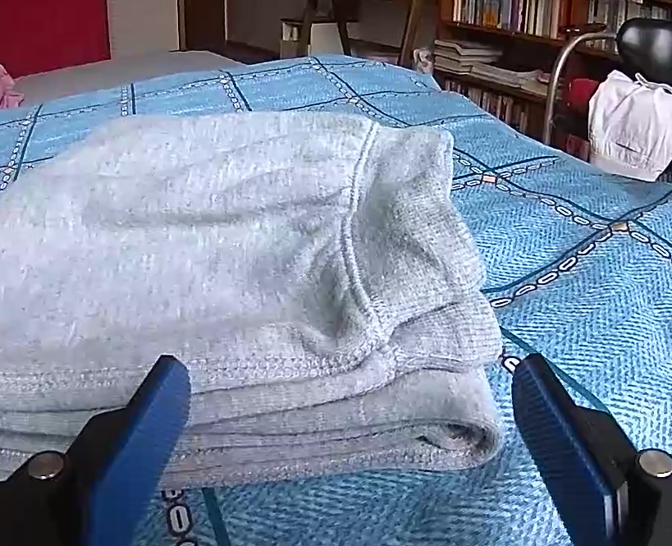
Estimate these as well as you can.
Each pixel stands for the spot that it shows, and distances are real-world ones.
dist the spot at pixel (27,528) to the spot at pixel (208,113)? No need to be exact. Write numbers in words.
fifty-four centimetres
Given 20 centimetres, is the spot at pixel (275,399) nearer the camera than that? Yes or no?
yes
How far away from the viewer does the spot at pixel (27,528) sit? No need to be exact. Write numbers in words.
six centimetres
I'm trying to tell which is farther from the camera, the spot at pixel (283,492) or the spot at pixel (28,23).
the spot at pixel (28,23)
